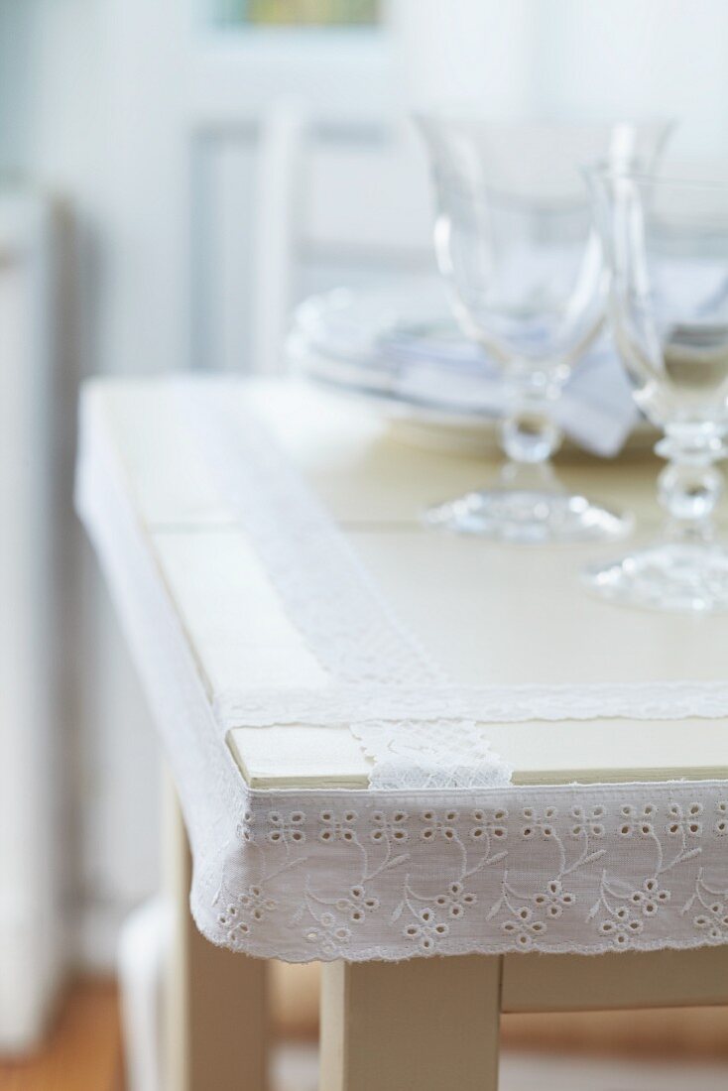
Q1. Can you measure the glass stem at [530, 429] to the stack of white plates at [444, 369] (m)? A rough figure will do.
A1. 0.09 metres

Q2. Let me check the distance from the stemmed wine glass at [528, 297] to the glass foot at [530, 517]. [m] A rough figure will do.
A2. 0.10 metres

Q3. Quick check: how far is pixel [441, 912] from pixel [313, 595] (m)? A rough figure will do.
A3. 0.19 metres

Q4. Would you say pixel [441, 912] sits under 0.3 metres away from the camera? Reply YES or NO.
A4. NO

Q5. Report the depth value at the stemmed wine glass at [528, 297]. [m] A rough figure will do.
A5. 1.00 metres

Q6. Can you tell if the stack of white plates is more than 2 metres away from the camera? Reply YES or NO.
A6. NO

